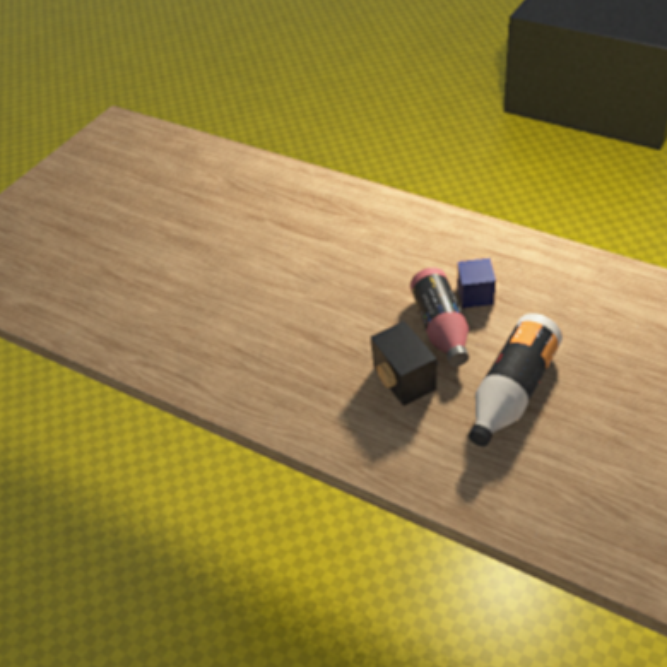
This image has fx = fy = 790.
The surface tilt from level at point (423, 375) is 89°.
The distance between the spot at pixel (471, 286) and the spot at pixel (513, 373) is 19.9cm.
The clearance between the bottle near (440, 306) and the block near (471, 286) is 1.3cm.
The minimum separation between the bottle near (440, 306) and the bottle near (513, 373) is 3.8cm.
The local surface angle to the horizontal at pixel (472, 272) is 0°.
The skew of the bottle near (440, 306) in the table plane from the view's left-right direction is 79°.
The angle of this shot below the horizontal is 46°.
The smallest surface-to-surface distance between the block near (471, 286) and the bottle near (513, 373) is 8.0cm.
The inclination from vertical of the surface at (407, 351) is 90°.
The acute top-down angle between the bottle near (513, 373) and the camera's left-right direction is 59°.
